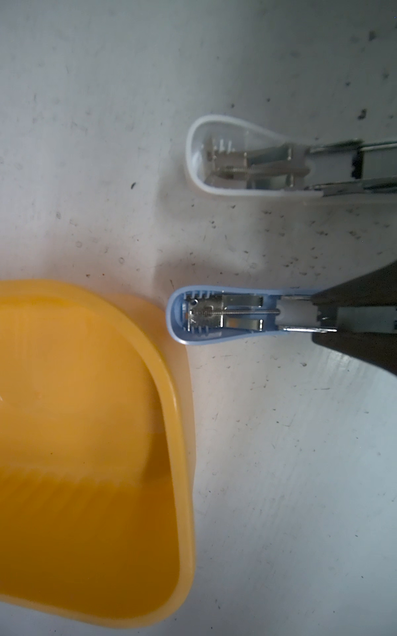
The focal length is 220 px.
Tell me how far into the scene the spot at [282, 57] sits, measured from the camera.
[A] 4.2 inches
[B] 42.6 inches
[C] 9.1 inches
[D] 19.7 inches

A

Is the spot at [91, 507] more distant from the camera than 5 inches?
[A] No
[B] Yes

B

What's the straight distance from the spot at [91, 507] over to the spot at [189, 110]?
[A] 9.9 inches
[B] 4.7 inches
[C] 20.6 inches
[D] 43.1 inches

A

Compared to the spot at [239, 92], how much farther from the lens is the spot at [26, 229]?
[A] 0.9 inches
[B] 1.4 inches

B

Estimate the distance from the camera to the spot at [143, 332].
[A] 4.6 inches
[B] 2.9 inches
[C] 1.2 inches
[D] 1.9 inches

B

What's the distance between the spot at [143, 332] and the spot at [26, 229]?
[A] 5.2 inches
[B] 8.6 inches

A

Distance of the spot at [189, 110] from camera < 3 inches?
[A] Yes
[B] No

B

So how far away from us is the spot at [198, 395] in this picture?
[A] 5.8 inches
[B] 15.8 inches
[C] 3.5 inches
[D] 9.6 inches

A

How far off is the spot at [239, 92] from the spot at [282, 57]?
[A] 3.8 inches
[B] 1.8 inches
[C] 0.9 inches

C

